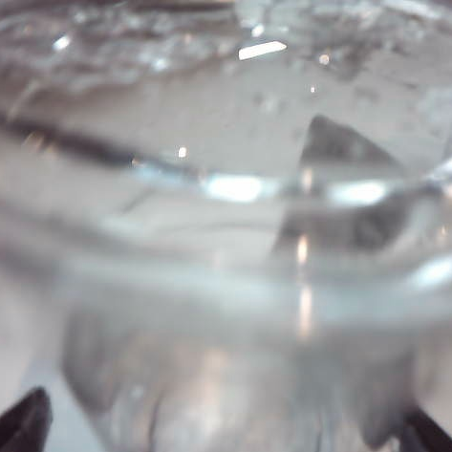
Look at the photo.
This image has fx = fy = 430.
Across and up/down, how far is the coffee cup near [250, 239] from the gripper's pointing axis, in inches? 0.2 inches right; 1.3 inches down.
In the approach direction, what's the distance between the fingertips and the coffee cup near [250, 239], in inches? ~5.0 inches.
